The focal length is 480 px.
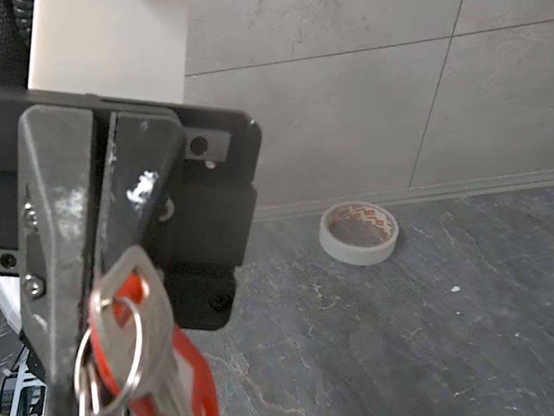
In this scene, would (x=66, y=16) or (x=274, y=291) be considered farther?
(x=274, y=291)

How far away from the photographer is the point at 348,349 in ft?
1.829

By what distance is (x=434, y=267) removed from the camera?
659 millimetres

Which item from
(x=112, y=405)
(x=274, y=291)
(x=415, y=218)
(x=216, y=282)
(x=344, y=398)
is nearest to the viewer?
(x=112, y=405)

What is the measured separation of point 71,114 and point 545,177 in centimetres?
78.5

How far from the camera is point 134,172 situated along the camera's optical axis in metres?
0.113

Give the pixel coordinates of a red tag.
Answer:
[184, 381]

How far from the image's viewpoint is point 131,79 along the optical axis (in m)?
0.147

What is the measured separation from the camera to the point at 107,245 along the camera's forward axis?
97 millimetres

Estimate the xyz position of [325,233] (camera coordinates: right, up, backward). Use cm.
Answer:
(5.3, -3.3, -66.8)

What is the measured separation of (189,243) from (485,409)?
0.454m

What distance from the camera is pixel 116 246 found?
9.8 centimetres

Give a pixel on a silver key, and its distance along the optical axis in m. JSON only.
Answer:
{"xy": [146, 327], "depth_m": 0.092}

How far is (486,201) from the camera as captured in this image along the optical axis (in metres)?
0.756

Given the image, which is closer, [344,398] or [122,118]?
[122,118]

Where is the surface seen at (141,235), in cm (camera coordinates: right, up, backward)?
(-3.0, -0.6, -10.3)

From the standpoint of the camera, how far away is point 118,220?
10.2 cm
